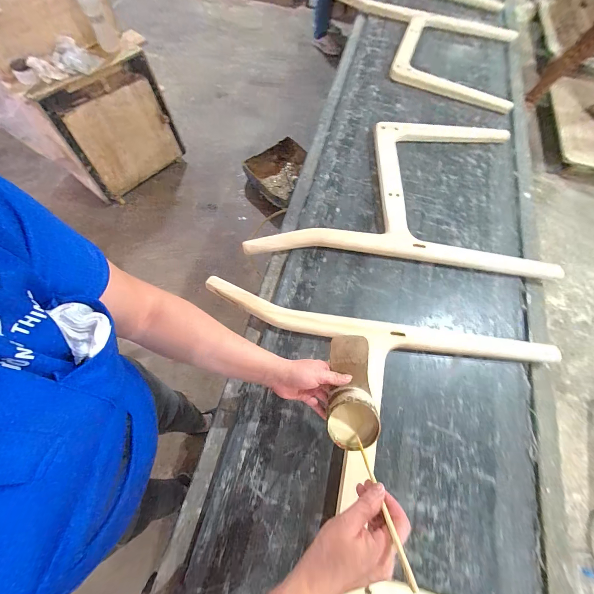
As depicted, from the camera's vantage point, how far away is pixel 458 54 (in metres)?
1.23

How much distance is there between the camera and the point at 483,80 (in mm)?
1109

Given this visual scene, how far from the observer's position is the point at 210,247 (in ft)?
4.91

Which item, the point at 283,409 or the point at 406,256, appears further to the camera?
the point at 406,256

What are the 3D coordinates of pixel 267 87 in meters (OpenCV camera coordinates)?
(-0.190, -1.366, 1.816)

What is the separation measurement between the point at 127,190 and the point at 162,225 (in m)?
0.25

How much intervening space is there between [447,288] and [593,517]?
1.30 meters

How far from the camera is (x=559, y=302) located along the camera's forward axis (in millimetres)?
1518

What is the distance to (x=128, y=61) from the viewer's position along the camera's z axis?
1083 millimetres

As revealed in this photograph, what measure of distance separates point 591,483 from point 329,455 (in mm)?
1420

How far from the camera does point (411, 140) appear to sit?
2.909 ft

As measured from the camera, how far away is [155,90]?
4.011ft

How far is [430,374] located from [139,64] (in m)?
1.50

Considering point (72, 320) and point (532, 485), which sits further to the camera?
point (532, 485)

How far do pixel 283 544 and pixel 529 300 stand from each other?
29.74 inches

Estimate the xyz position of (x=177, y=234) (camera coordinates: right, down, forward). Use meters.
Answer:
(-0.644, -0.336, 1.509)

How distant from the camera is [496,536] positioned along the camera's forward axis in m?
0.49

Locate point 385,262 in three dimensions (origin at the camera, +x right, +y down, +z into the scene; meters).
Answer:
(0.222, -0.086, 0.704)

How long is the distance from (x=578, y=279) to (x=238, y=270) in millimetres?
1875

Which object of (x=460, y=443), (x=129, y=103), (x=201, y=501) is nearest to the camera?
(x=201, y=501)

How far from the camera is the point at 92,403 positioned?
232 millimetres

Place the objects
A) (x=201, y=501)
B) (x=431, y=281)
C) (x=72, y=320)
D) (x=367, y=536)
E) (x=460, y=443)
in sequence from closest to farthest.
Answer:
(x=72, y=320) → (x=367, y=536) → (x=201, y=501) → (x=460, y=443) → (x=431, y=281)

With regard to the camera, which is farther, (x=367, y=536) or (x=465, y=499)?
(x=465, y=499)
